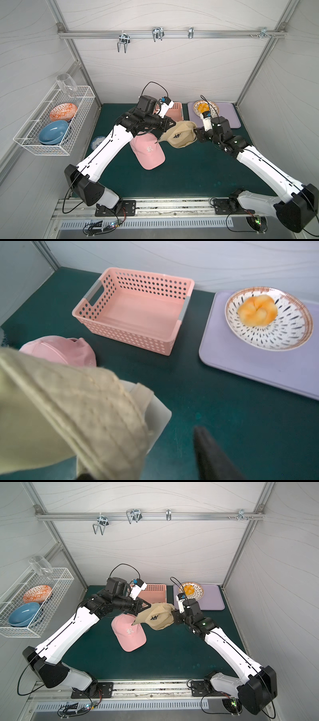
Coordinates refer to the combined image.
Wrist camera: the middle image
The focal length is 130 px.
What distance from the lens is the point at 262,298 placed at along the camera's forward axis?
36.5 centimetres

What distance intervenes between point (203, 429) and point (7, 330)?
2.352 ft

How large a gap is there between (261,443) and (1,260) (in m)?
0.944

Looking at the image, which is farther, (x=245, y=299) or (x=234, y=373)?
(x=245, y=299)

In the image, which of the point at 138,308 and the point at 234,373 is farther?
the point at 138,308

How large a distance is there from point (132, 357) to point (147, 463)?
24.0cm

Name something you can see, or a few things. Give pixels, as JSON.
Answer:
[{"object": "cap", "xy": [44, 406]}]

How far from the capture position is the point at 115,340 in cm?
42.4

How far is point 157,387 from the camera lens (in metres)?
0.349

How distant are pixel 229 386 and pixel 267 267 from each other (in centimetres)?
33.8

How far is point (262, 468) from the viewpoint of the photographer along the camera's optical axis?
264 mm

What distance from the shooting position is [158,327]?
0.429 m

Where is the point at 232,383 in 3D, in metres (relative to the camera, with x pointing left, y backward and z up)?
(-0.180, -0.338, -0.053)

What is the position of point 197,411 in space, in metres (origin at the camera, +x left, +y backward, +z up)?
(-0.086, -0.316, -0.111)

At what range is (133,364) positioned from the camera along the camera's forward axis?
38.2cm

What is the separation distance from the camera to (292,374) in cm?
33.2

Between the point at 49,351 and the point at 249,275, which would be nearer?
the point at 49,351

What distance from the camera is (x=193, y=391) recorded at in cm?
33.7
